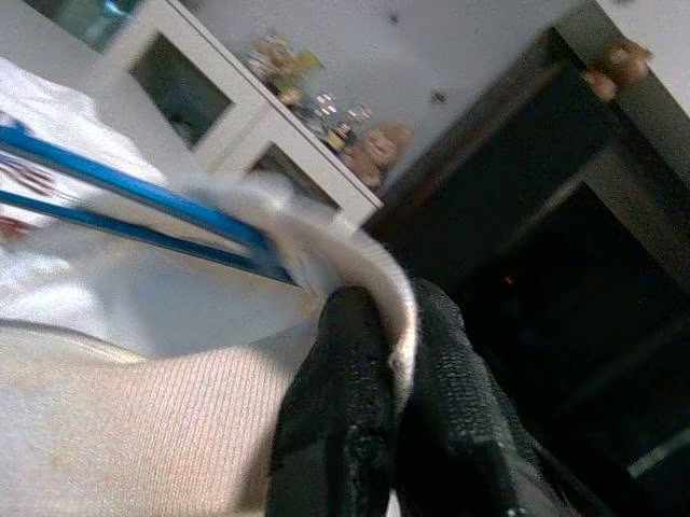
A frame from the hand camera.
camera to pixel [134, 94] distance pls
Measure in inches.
about 33.6 inches
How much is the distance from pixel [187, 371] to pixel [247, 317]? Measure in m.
about 0.019 meters
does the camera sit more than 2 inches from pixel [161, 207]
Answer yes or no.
yes
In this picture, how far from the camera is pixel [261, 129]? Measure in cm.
about 108.8 centimeters
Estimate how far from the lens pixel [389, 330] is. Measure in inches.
about 2.8 inches
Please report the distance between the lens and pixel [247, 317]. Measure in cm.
about 10.7 centimeters
